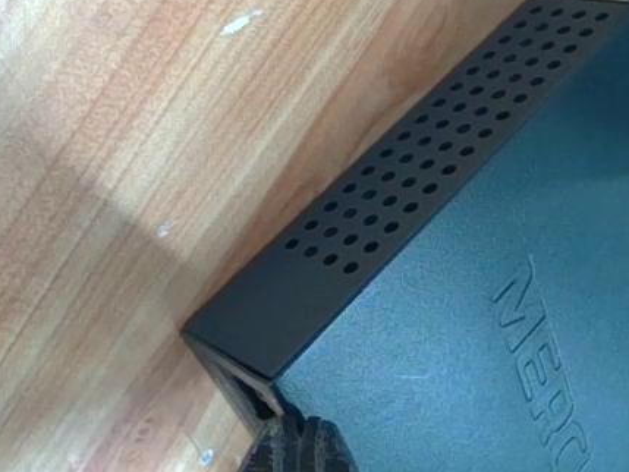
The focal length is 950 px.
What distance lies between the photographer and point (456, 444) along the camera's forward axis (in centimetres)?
17.4

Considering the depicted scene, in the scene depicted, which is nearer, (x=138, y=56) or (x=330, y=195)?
(x=138, y=56)

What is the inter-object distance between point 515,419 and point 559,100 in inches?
2.43

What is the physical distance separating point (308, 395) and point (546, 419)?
0.222 ft

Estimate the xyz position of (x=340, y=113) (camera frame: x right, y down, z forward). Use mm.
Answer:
(5, -21, 169)

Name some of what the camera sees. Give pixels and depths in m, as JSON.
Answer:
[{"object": "switch", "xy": [497, 342], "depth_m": 0.174}]

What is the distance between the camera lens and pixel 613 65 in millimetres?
175

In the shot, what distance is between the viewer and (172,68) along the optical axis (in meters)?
0.145

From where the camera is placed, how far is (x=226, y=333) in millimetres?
152

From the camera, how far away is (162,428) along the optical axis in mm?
160

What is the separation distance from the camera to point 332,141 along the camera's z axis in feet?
0.557

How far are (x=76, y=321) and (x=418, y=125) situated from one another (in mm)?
70

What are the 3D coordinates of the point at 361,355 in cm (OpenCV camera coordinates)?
(0.7, 1.9, 15.1)

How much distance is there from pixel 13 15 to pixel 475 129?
0.258 feet

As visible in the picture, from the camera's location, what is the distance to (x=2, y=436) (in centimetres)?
14.0

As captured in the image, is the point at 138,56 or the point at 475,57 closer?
the point at 138,56

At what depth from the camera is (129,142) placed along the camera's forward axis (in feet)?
0.469
